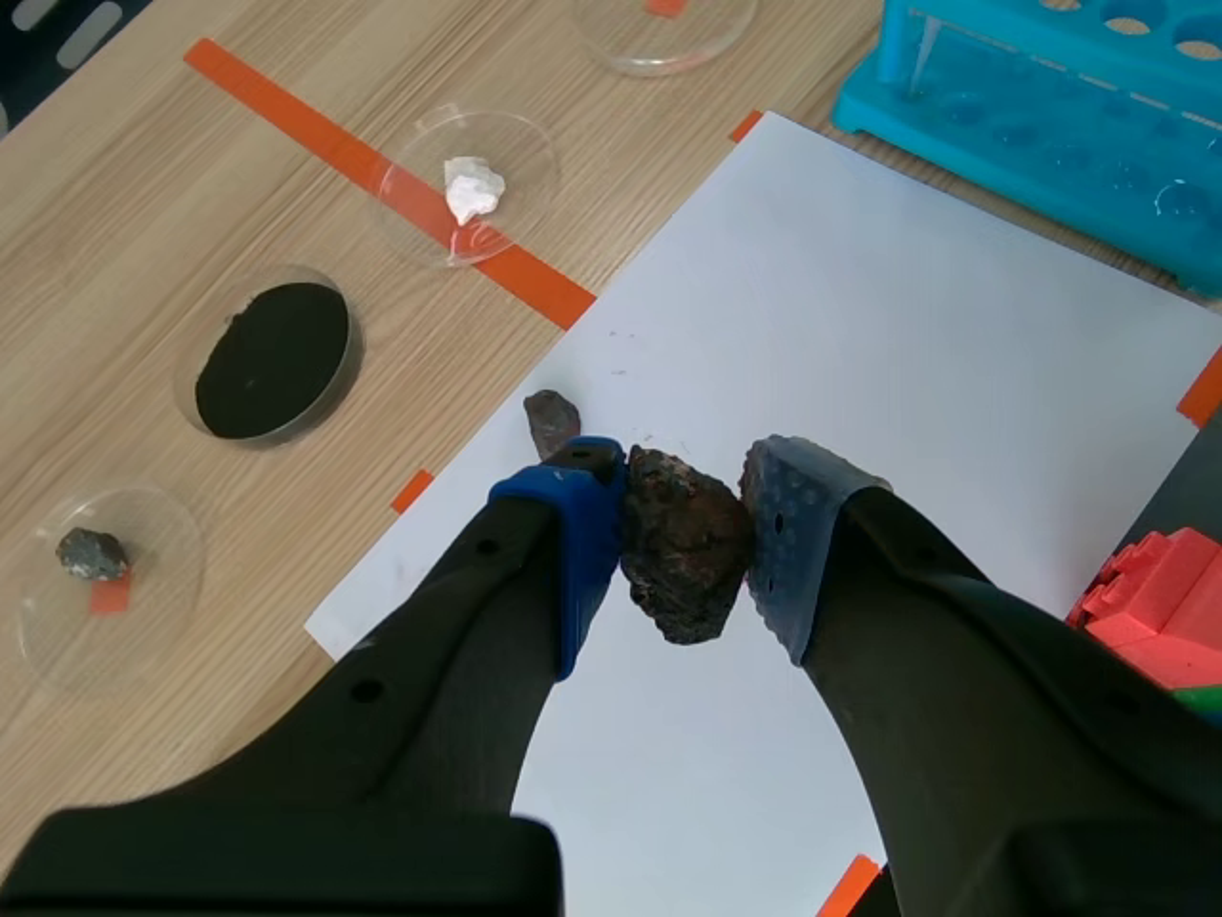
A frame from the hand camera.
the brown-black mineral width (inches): 1.0
